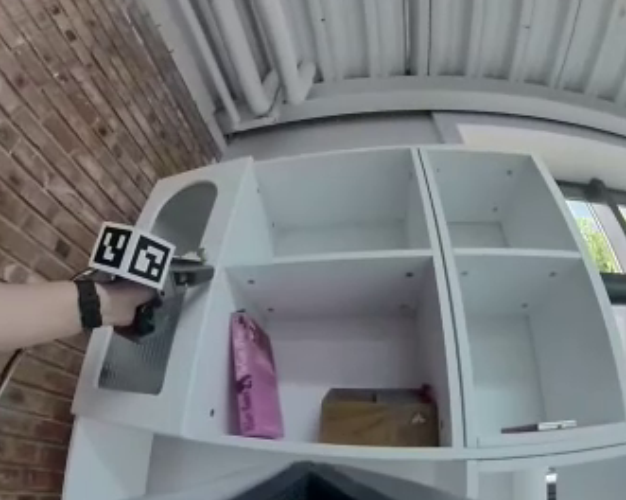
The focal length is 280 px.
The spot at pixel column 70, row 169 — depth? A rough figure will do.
Roughly 62 centimetres.

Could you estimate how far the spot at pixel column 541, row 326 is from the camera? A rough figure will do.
It's roughly 52 centimetres from the lens.

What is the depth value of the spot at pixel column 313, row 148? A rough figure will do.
Looks like 135 centimetres.

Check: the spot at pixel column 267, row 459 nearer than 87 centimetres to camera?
yes

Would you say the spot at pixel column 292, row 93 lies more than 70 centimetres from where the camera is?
yes

